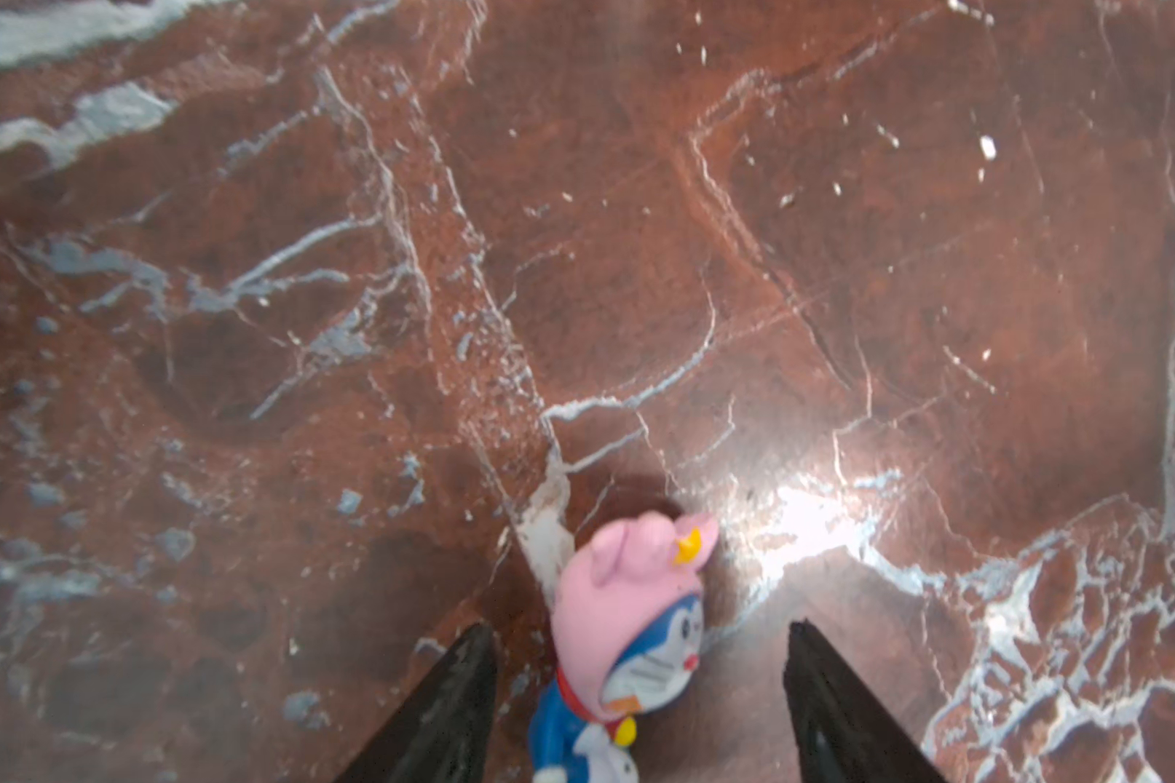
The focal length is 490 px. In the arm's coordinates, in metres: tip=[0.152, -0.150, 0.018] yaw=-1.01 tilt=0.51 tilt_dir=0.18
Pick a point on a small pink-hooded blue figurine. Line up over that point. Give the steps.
Small pink-hooded blue figurine: at (625, 658)
Spot straight below the gripper: (636, 657)
Error right in the picture: about -0.005 m
Error up in the picture: about 0.008 m
Picture right, in the arm's axes = (cos(yaw), sin(yaw)) = (cos(-1.01), sin(-1.01)) = (0.532, -0.847)
Picture up, in the arm's axes = (-sin(yaw), cos(yaw)) = (0.847, 0.532)
Move = error right * picture right + error up * picture up = -0.005 * (0.532, -0.847) + 0.008 * (0.847, 0.532) = (0.004, 0.008) m
New position = tip + move = (0.152, -0.150) + (0.004, 0.008) = (0.156, -0.142) m
Length of the move = sqrt(0.004^2 + 0.008^2) = 0.009 m
Lined up before the move (within 0.02 m)? 0.009 < 0.02, so yes
